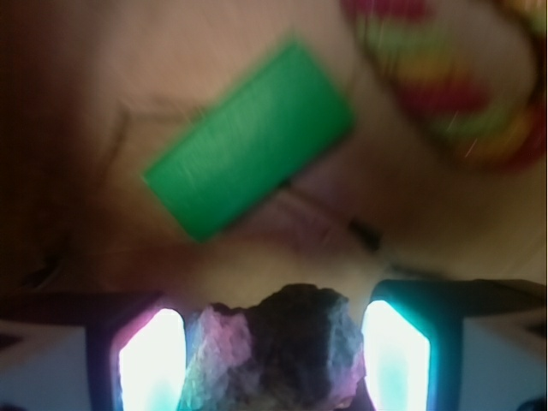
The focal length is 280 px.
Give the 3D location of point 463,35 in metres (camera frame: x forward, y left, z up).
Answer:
(0.076, -0.060, 0.051)

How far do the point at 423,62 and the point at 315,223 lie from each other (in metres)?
0.062

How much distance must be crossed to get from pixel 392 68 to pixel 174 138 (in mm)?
72

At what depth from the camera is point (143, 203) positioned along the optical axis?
104 mm

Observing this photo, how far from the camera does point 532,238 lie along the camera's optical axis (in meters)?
0.096

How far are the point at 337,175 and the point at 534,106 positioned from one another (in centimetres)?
6.7

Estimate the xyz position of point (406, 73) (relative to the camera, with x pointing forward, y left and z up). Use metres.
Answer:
(0.082, -0.044, 0.041)

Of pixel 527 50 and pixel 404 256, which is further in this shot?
pixel 404 256

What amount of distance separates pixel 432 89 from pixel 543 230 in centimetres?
7.0

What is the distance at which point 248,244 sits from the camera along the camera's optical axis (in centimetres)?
11.1

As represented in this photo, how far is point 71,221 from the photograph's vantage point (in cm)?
10.6

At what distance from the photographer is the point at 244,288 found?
11.7 cm

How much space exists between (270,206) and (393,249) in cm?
4.9

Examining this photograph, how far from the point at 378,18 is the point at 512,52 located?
0.140 feet

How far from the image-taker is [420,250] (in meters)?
0.103

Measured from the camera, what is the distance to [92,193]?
0.337 feet

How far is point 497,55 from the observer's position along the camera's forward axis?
7.6 cm

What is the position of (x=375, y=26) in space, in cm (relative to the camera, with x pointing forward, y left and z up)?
(7.8, -3.4, 5.3)

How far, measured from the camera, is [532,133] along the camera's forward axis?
8.2 cm

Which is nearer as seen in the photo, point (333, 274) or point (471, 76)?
point (471, 76)
